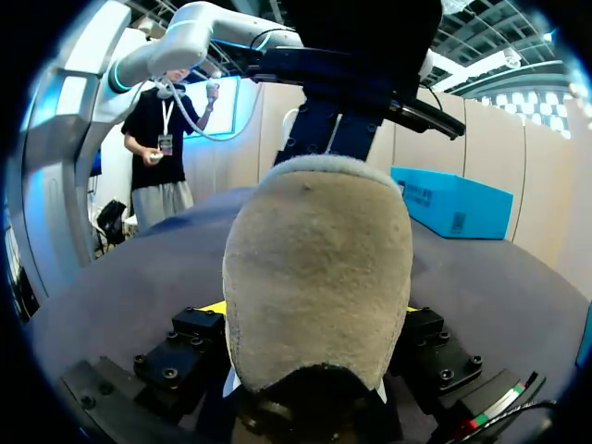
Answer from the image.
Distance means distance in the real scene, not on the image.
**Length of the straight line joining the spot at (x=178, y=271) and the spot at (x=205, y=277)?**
~4.2 cm

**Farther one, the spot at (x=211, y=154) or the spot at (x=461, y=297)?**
the spot at (x=211, y=154)

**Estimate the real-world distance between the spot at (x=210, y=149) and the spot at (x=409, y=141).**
~204.7 cm

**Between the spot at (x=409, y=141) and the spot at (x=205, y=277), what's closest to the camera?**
the spot at (x=205, y=277)

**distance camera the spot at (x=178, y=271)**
~19.3 cm

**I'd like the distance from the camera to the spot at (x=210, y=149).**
~175.8 cm

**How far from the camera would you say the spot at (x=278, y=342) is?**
~5.1 cm

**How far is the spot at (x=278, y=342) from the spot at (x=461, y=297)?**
~22.7 cm

